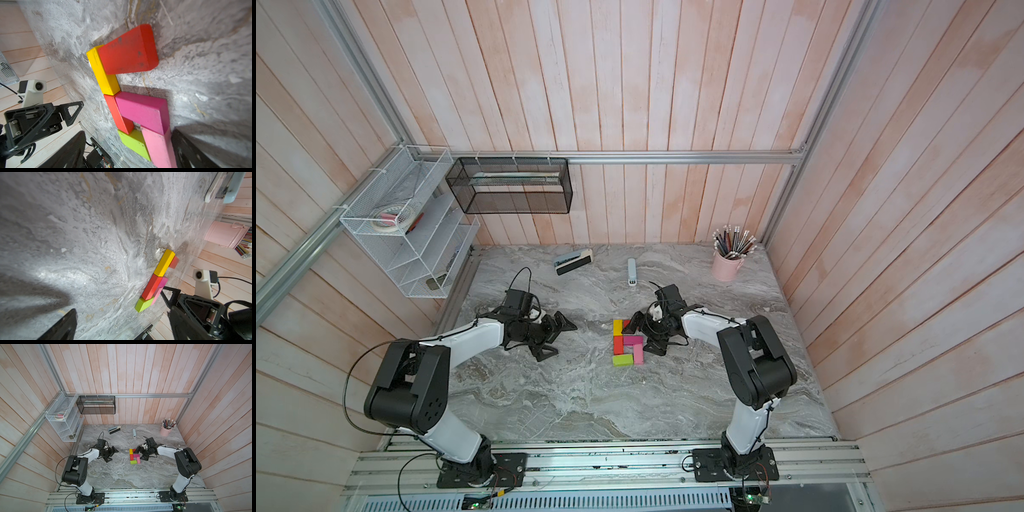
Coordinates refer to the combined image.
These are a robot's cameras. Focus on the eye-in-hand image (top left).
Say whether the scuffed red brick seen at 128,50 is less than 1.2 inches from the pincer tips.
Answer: No.
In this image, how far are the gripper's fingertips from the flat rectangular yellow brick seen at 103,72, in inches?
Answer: About 2.9 inches from the flat rectangular yellow brick seen at 103,72.
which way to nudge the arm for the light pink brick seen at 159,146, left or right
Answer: It's right for the light pink brick seen at 159,146.
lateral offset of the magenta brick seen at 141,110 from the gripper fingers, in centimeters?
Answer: 1.1 centimeters to the right.
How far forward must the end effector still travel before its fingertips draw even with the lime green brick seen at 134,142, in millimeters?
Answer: Looks like 26 millimeters.
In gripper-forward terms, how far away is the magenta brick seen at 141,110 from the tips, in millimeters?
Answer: That'd be 11 millimeters.
